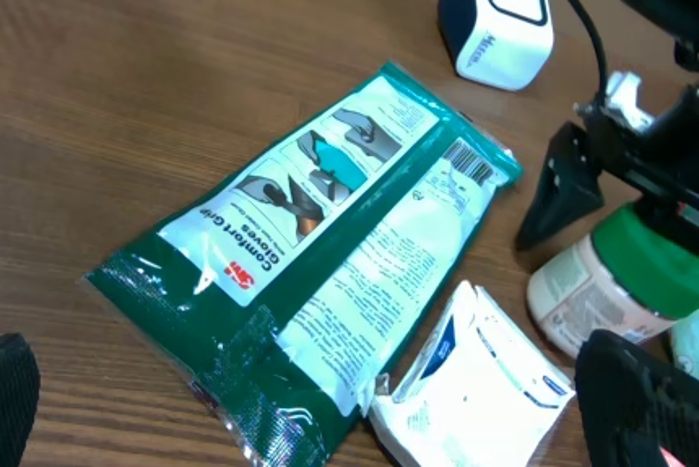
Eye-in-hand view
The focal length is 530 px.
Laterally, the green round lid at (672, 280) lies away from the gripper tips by 20 centimetres right.
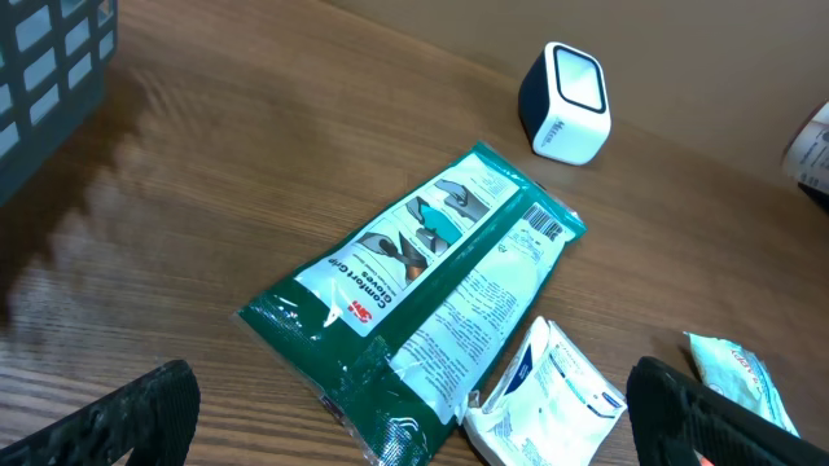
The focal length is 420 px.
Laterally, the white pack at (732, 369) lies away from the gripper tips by 26 centimetres right.
